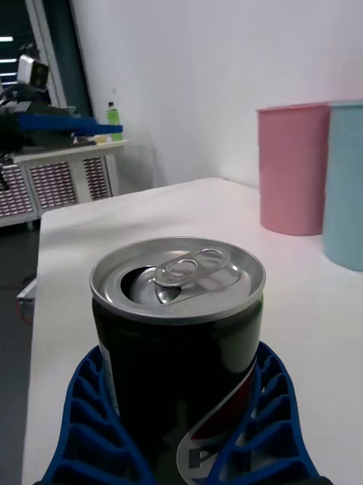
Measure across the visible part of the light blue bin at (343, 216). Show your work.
True size ≈ 22.2 cm
Edges: (342, 103), (342, 265)
Apparent size = 265 - 103 = 162 px
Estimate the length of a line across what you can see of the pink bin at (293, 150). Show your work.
True size ≈ 22.2 cm
Edges: (293, 106), (297, 235)
Apparent size = sqrt((297 - 293)^2 + (235 - 106)^2) = 129 px
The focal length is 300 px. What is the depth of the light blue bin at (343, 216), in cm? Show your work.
Distance = focal length * true size / apparent size = 300 * 22.2 / 162 = 41.1 cm
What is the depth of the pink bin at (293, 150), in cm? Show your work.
Distance = focal length * true size / apparent size = 300 * 22.2 / 129 = 51.6 cm
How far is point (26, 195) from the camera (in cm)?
323.6
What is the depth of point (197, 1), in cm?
90.8
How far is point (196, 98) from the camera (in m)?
1.08
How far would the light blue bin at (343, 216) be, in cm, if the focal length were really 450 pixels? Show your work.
Distance = focal length * true size / apparent size = 450 * 22.2 / 162 = 61.7 cm
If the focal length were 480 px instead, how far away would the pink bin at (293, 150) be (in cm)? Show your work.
Distance = focal length * true size / apparent size = 480 * 22.2 / 129 = 82.6 cm
